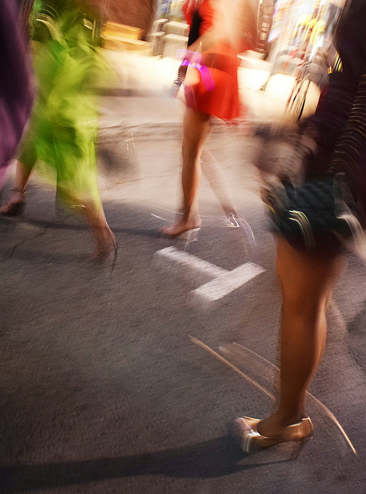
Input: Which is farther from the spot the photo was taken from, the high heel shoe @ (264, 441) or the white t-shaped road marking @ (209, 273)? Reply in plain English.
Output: The white t-shaped road marking, I'd say.
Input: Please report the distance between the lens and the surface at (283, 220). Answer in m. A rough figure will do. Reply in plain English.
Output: I'd estimate 1.6 m.
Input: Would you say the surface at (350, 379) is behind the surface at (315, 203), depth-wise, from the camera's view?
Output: Yep
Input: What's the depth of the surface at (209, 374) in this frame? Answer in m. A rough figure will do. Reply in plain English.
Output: Roughly 2.1 m from the viewpoint.
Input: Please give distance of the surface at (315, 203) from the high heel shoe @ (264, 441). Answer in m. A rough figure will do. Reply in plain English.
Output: Around 0.8 m, point to point.
